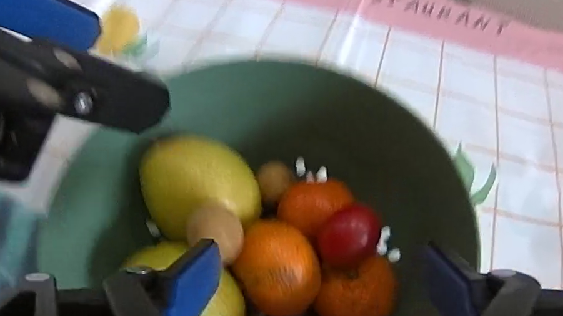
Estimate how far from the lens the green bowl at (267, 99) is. Roughly 26.3 centimeters.
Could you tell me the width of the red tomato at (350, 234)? Roughly 3.4 centimeters.
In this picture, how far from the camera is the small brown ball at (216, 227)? Roughly 20.4 centimeters.
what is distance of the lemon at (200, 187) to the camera Roughly 22.6 centimeters.
